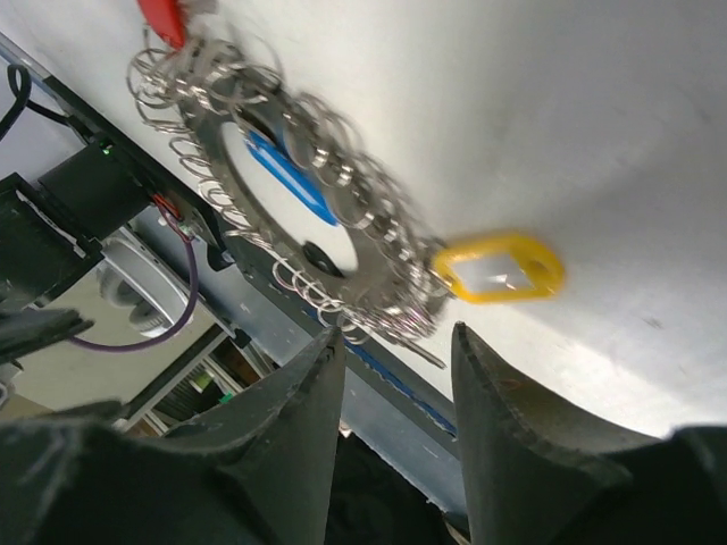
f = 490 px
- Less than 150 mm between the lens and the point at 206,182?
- No
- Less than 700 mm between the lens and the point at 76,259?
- Yes
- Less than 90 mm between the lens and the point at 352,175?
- No
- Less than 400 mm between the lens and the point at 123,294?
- No
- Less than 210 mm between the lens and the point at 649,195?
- Yes
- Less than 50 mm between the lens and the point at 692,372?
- No
